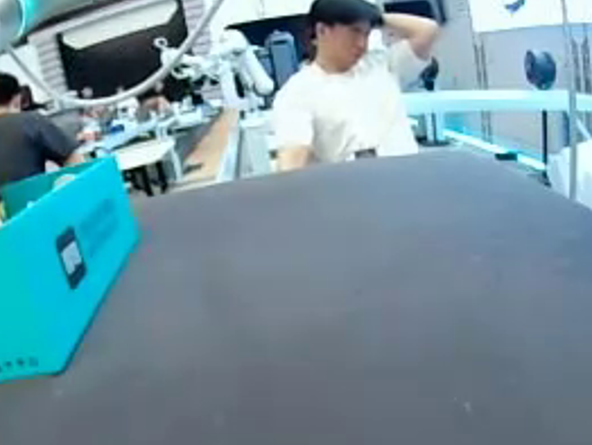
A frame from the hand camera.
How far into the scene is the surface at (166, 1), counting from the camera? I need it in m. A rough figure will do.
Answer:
6.7 m
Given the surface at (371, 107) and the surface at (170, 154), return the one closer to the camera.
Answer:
The surface at (371, 107)
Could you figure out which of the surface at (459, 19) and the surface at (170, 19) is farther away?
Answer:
The surface at (170, 19)
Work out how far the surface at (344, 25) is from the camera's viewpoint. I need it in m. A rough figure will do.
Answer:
1.5 m
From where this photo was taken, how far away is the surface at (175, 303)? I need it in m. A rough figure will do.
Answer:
0.5 m
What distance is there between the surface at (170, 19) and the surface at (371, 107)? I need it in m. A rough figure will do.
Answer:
6.3 m
